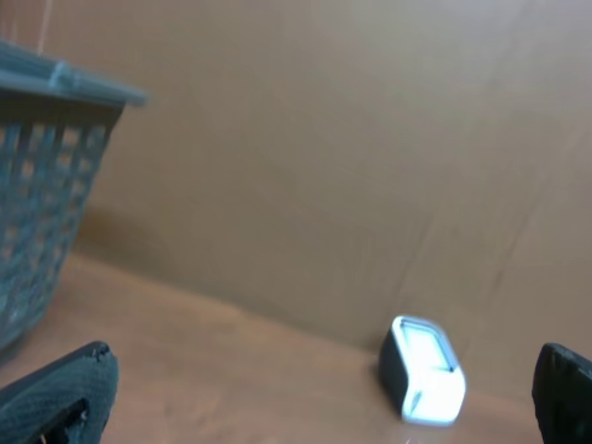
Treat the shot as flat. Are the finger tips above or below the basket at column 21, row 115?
The finger tips appear below the basket at column 21, row 115 in the shot.
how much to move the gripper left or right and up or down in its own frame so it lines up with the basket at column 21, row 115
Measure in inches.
Go 6.9 inches left and 1.1 inches up.
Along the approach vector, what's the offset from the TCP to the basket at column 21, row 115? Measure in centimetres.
Still 16.5 centimetres.
